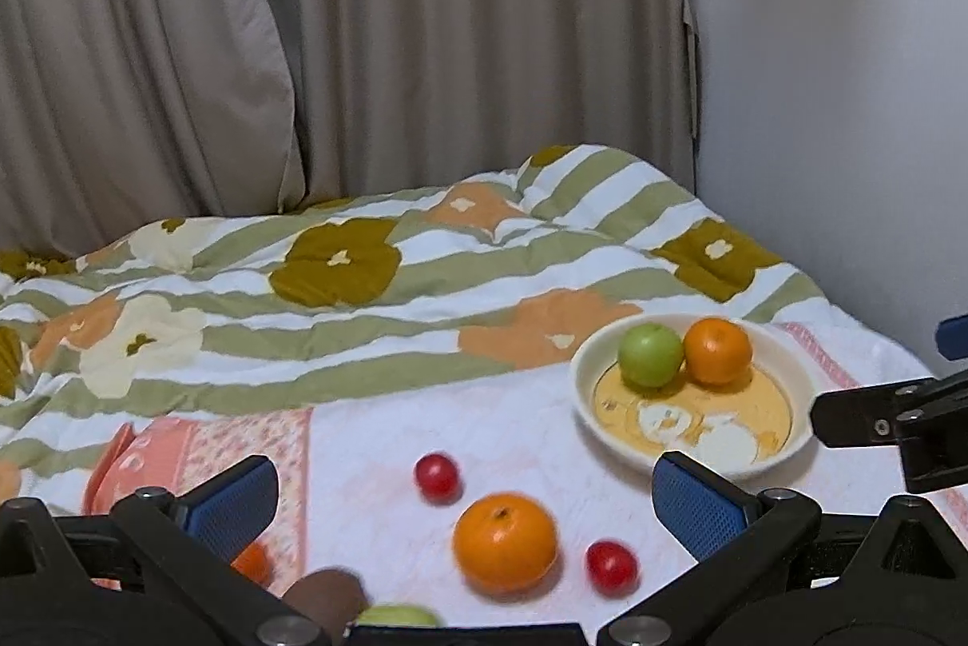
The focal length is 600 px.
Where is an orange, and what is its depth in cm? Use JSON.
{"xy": [716, 350], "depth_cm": 44.3}
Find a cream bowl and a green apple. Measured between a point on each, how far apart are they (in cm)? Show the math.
Cream bowl: pixel (586, 386), depth ~ 45.7 cm
Green apple: pixel (650, 356), depth ~ 44.8 cm
Difference across the image ~ 5.5 cm
Depth difference = 45.7 - 44.8 = 0.9 cm
Distance = sqrt(difference across the image**2 + depth difference**2) = sqrt(5.5**2 + 0.9**2) = 5.6 cm
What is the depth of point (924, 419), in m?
0.119
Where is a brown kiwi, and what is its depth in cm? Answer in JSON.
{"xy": [331, 598], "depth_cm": 30.0}
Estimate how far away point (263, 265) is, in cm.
113.6
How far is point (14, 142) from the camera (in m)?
1.186
